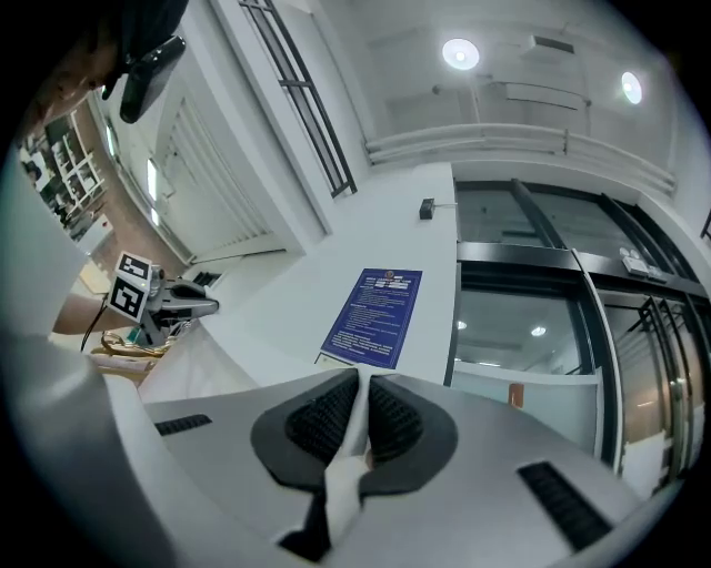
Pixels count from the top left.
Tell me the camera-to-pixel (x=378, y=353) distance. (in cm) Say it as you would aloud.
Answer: fifty-three centimetres
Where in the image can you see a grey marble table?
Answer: no grey marble table in this image
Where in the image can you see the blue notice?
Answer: (x=374, y=316)
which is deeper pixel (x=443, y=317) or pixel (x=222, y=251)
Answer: pixel (x=222, y=251)
